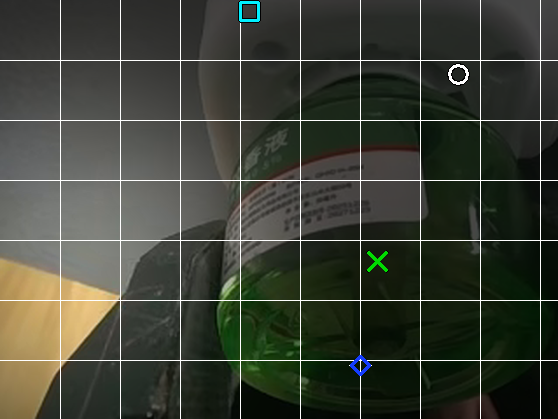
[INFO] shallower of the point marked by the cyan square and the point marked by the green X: point marked by the green X
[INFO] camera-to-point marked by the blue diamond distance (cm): 9
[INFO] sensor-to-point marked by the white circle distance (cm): 10
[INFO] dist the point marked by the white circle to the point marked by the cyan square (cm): 3
